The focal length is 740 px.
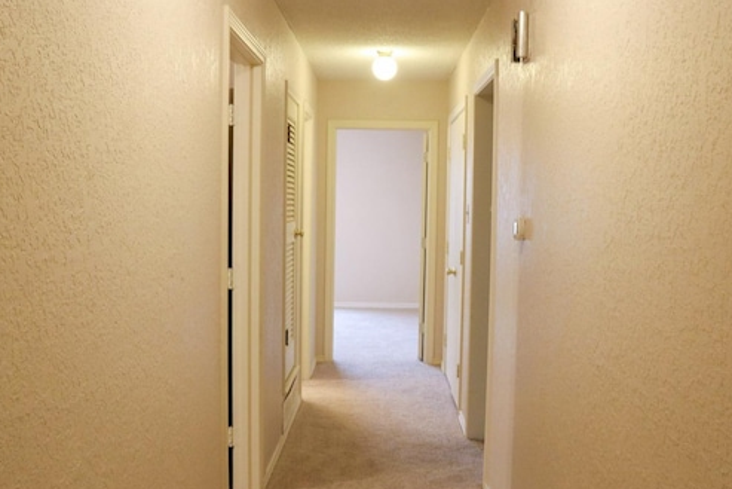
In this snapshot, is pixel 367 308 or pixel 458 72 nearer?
pixel 458 72

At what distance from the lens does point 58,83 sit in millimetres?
1193

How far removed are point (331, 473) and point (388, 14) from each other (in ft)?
7.65

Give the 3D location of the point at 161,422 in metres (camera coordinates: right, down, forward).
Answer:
(-0.51, 0.44, 1.81)

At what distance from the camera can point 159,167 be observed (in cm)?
176

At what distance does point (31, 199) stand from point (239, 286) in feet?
6.72

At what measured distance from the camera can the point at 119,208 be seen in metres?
1.49

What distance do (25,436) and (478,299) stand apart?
3.18 metres

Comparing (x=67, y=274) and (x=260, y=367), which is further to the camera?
(x=260, y=367)

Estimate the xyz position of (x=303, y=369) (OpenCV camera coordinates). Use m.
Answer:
(-0.46, 0.92, 5.42)

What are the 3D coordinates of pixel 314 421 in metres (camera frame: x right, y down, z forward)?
(-0.32, 1.08, 4.50)

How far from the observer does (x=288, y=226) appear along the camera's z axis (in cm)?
429

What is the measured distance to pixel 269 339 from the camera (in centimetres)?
351

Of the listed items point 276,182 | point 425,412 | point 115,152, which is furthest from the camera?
point 425,412

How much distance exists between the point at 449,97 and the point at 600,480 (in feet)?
14.7

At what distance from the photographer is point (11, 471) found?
3.49ft

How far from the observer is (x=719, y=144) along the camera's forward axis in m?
1.08

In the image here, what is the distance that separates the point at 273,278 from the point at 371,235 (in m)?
5.54

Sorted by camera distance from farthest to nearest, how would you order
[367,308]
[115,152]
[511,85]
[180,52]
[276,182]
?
[367,308], [276,182], [511,85], [180,52], [115,152]

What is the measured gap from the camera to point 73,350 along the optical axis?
128 cm

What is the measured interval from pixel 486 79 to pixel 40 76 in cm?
271

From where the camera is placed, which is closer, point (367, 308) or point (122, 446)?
point (122, 446)

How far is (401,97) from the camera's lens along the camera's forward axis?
6002mm
